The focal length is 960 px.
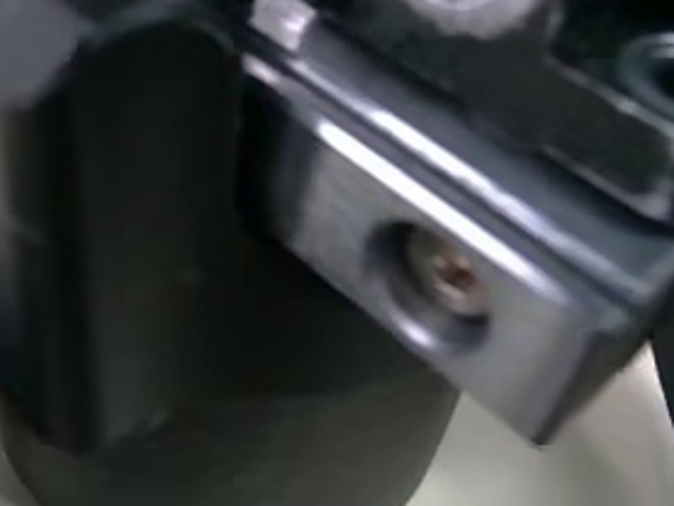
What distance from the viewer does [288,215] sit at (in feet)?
0.184

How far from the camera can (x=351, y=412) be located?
0.247ft

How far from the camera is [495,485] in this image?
0.102m

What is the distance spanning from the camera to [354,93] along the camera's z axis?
5.3 cm

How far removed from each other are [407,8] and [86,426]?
31mm

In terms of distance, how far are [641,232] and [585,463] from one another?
0.197 ft

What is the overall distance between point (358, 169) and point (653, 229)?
0.015m

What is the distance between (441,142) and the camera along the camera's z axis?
5.2 centimetres

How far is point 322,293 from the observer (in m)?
0.063

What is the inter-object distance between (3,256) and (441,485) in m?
0.062

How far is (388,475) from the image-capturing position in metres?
0.087

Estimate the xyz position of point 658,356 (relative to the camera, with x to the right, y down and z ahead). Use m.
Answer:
(0.029, 0.009, 0.092)

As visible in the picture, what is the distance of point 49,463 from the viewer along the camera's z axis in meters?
0.084

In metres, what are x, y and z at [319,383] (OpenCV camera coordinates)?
(-0.001, 0.009, 0.070)

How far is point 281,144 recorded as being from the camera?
5.4 centimetres

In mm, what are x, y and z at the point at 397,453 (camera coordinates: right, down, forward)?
(5, 17, 85)

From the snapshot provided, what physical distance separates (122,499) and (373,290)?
0.124 feet
